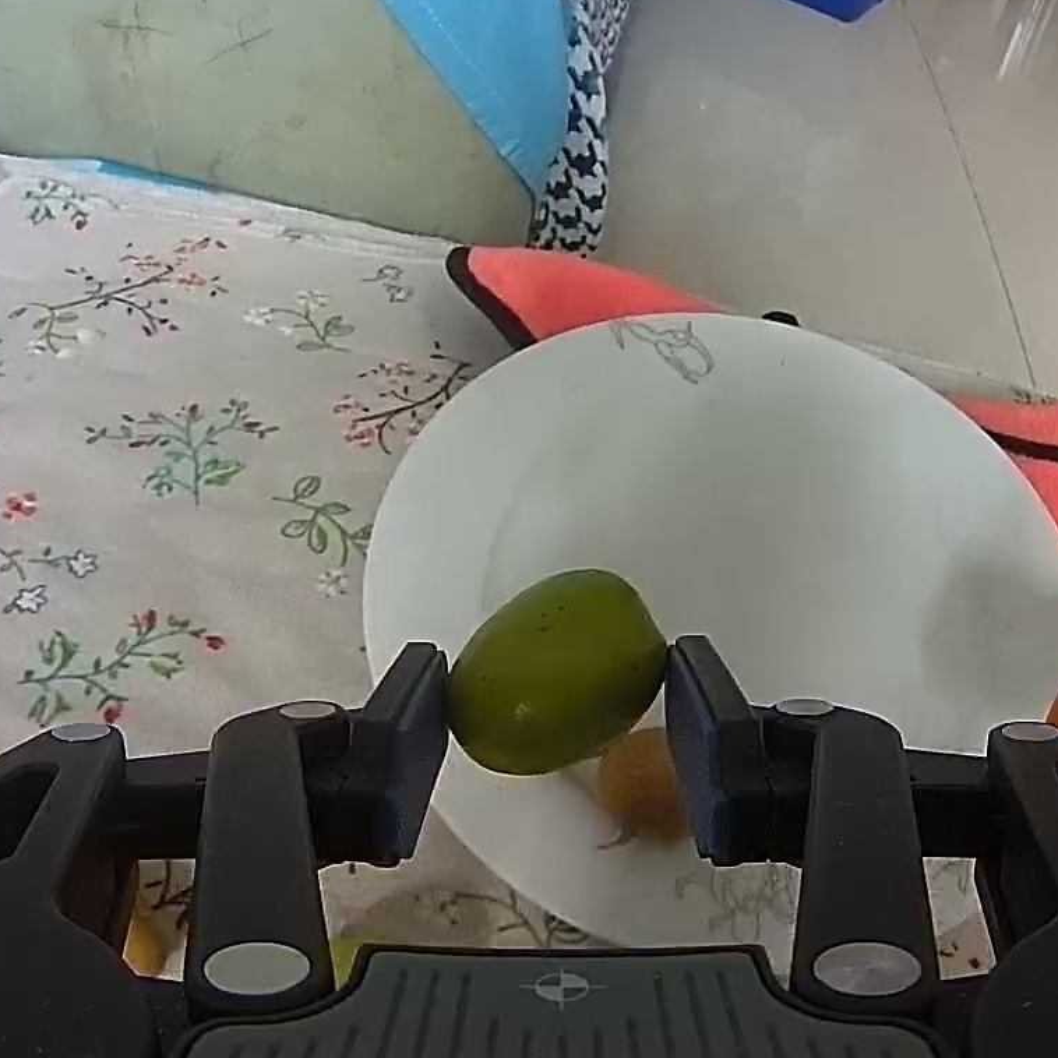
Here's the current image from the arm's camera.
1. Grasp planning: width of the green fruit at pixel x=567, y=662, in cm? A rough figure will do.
Around 3cm, I'd say.
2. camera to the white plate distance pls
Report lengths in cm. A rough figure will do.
Around 31cm.
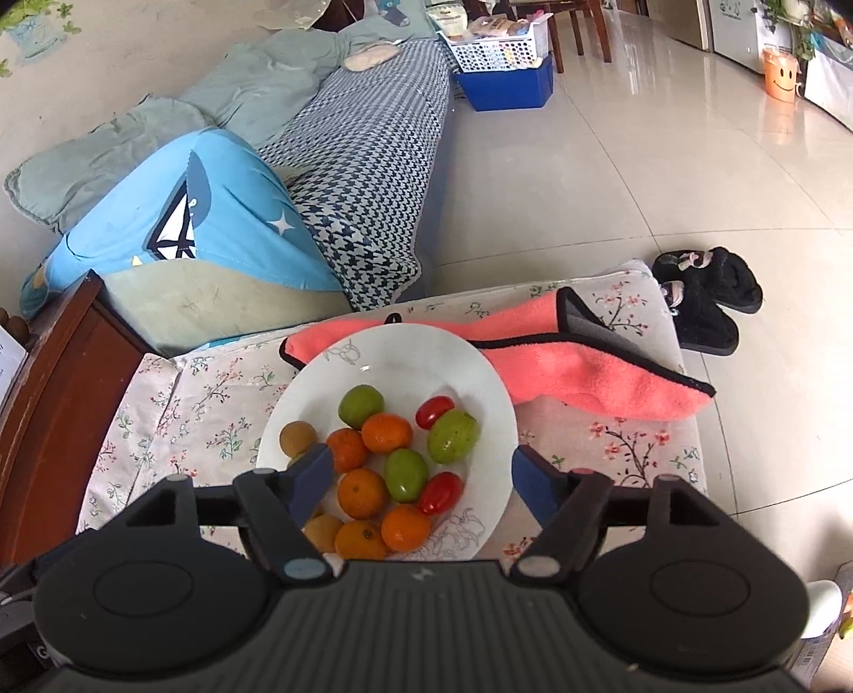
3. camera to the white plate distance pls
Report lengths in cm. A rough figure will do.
Around 29cm.
